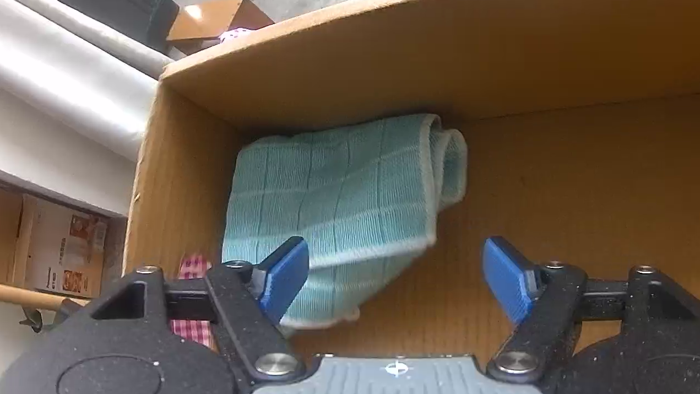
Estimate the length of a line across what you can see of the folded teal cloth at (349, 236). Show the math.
Actual size: about 10.8 cm
Edge pixels: (332, 128), (360, 306)
Apparent size = sqrt((360 - 332)^2 + (306 - 128)^2) = 180 px
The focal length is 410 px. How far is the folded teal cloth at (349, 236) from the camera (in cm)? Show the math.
Depth = focal length * actual size / apparent size = 410 * 10.8 / 180 = 24.6 cm
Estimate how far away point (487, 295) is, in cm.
21.2
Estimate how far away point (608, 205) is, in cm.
20.2
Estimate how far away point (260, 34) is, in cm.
18.7
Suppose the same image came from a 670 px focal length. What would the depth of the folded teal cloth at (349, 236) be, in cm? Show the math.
Depth = focal length * actual size / apparent size = 670 * 10.8 / 180 = 40.2 cm
